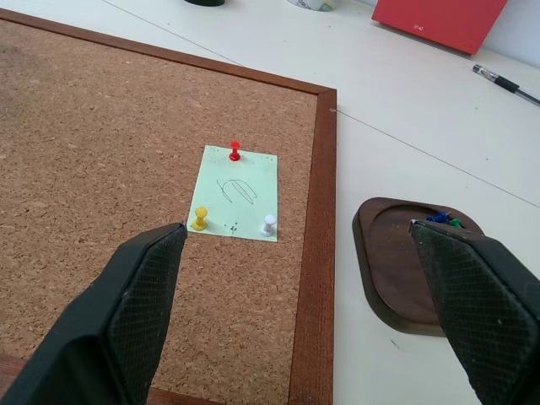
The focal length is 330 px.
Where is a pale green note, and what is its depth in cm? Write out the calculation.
Location: (237, 191)
Edges: (195, 187), (276, 199)
Apparent span = sqrt((276 - 195)^2 + (199 - 187)^2) = 82 px
Actual span ≈ 4.9 cm
Depth = focal length * actual span / apparent span = 330 * 4.9 / 82 = 19.7 cm
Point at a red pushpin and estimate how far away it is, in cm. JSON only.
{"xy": [234, 156], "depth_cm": 22.0}
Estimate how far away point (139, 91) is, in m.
0.26
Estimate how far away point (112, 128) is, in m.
0.22
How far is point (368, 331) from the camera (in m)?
0.17
